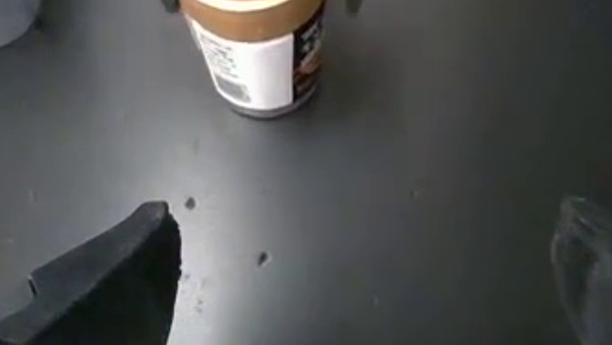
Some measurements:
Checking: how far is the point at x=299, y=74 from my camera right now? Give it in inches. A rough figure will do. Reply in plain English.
About 10 in from the camera.
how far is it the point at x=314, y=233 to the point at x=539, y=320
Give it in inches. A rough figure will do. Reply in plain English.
They're about 4 in apart.
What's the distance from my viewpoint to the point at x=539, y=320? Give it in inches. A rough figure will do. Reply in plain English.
That's 11 in.
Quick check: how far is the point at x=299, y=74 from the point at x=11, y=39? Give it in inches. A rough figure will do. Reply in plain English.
Around 7 in.
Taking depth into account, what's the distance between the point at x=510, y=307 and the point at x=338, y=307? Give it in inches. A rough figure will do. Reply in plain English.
About 3 in, straight-line.
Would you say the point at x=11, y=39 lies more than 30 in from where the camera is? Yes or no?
no
